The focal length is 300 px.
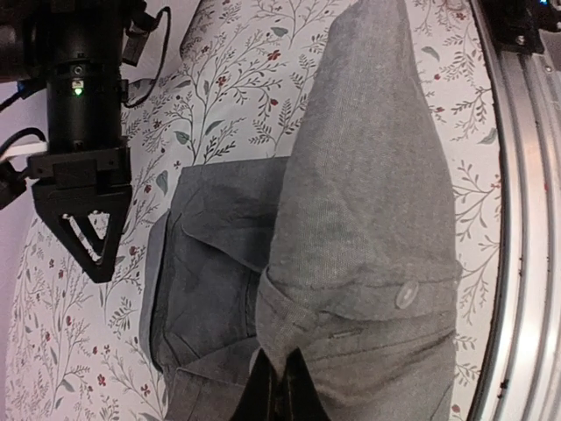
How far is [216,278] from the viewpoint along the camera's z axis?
0.263m

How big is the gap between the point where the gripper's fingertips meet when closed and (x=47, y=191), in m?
0.153

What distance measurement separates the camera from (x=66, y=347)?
31.8cm

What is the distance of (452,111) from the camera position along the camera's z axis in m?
0.247

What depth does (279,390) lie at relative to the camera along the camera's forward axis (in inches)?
2.95

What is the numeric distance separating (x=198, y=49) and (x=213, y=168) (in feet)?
0.753

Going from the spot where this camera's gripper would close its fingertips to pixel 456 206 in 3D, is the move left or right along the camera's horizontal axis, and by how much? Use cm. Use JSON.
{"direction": "right", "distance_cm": 15.0}

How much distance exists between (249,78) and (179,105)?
0.104 m

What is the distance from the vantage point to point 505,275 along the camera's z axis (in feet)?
0.624

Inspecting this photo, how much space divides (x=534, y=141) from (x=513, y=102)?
48 millimetres

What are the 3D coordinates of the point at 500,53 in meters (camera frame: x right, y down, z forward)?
(0.255, -0.176, 0.245)

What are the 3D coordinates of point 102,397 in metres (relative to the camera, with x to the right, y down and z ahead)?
(-0.219, 0.238, 0.275)

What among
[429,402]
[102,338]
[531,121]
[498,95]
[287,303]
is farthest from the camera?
[102,338]

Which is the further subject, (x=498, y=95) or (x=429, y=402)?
(x=498, y=95)

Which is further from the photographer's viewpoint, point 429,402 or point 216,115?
point 216,115

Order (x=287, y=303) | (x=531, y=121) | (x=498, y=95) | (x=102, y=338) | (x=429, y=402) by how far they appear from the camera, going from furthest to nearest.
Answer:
(x=102, y=338), (x=498, y=95), (x=531, y=121), (x=429, y=402), (x=287, y=303)

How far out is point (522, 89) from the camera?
0.739ft

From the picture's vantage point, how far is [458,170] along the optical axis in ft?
0.752

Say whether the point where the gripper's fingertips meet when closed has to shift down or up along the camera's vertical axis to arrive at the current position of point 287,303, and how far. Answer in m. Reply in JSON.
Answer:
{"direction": "up", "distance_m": 0.019}

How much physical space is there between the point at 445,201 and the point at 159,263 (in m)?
0.278

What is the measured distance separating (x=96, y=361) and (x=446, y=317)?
0.386 m

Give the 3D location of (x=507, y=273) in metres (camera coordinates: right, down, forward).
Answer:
(0.187, 0.054, 0.190)

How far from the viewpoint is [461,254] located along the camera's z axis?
0.209 meters

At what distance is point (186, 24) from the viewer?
39.9 cm

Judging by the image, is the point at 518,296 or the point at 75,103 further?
the point at 518,296

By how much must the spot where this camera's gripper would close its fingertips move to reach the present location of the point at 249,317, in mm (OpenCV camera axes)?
(-24, 41, 144)

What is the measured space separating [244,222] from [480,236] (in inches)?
8.17
